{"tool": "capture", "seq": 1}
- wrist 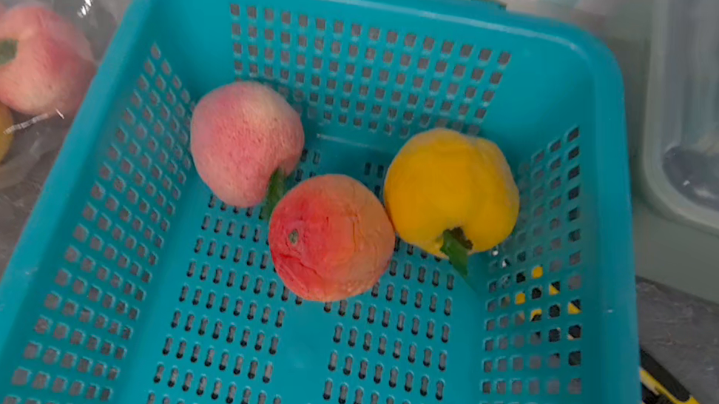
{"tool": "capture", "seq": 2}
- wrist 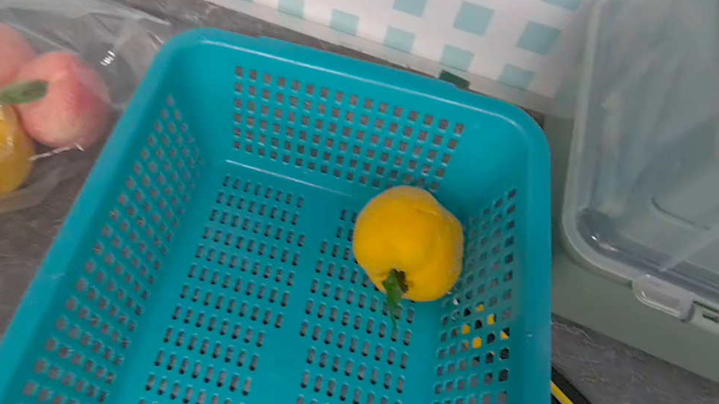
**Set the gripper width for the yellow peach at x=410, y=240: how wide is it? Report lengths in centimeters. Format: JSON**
{"answer_cm": 6.9}

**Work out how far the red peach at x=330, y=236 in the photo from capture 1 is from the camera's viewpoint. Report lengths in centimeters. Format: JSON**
{"answer_cm": 26.2}

